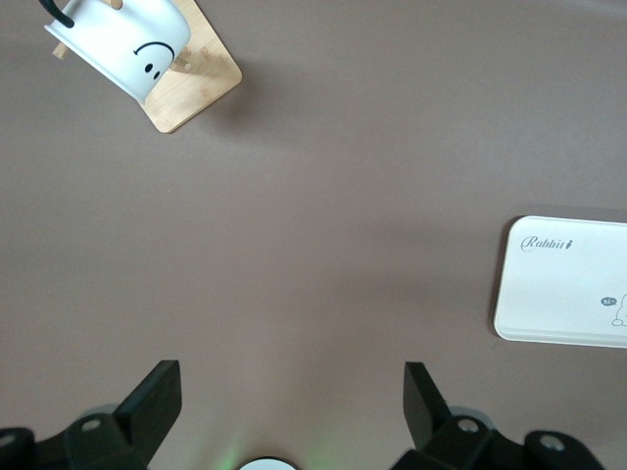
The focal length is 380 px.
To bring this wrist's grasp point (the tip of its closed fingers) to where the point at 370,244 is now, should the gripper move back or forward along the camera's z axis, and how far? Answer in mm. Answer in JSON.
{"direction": "forward", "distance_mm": 480}

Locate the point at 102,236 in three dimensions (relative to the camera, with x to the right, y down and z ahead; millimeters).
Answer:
(-363, -5, 639)

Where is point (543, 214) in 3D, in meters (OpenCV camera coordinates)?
(0.383, -0.041, 0.637)

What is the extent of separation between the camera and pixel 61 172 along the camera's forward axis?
0.621 m

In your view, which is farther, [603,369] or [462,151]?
[603,369]

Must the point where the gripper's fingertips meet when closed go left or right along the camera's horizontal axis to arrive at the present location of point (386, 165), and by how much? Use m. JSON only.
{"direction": "right", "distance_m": 0.125}

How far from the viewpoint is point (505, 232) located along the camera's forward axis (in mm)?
642

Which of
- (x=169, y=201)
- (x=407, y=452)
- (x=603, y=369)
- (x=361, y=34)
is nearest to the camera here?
(x=407, y=452)

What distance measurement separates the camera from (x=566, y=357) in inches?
26.87

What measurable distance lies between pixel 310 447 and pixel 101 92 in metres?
0.718

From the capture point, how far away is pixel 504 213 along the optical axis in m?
0.636

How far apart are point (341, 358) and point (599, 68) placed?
0.636m

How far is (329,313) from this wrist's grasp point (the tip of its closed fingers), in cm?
50.7

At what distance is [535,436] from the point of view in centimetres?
10.1

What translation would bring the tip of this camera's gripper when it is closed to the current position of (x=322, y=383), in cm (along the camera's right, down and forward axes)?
(2.2, 20.0, 52.4)

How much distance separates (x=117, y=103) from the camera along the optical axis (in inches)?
23.71

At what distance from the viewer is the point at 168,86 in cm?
58.9

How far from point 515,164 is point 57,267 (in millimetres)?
794

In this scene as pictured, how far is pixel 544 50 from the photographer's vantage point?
591mm

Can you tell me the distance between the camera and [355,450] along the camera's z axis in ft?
2.342

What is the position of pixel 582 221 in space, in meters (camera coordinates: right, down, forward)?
(0.448, -0.029, 0.635)

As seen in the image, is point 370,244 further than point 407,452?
Yes

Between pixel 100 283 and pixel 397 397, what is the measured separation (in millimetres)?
566

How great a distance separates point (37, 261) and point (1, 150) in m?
0.190

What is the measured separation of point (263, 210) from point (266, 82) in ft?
0.663

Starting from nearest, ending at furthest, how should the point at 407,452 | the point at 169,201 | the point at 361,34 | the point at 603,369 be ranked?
the point at 407,452
the point at 361,34
the point at 169,201
the point at 603,369

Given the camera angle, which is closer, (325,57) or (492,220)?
(325,57)
